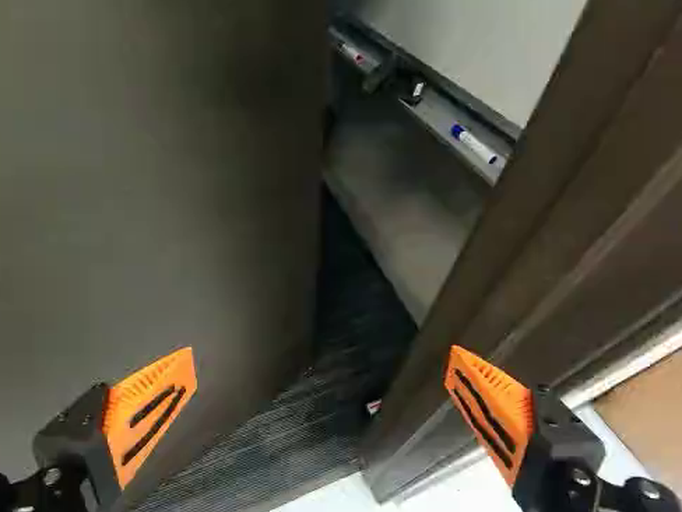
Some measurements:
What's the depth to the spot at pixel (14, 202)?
26.1 cm, roughly.
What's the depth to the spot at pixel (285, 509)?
78.7 cm, roughly.
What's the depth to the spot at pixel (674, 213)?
17.2 cm, roughly.
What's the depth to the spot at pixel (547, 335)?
25.3 cm, roughly.
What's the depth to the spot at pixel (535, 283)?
24.6 cm, roughly.
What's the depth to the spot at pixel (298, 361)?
92.7 cm, roughly.
